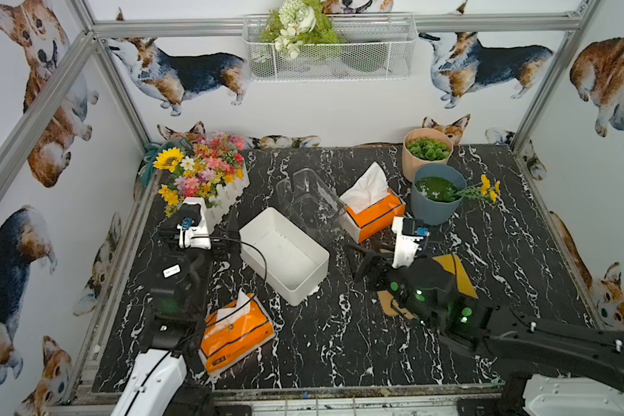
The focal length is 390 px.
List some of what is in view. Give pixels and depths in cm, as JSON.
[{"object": "yellow artificial flower sprig", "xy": [487, 190], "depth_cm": 93.4}, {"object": "aluminium frame post", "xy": [540, 111], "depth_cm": 113.9}, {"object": "blue-grey flower pot", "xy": [437, 190], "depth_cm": 103.7}, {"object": "peach succulent pot", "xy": [420, 147], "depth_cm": 106.8}]
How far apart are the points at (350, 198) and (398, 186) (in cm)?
20.6
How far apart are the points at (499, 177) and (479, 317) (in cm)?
68.9
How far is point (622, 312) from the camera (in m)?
0.876
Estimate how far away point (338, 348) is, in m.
0.849
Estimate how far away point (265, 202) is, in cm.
110.8
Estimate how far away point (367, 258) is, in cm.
67.9
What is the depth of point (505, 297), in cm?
93.2
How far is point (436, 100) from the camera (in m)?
1.144
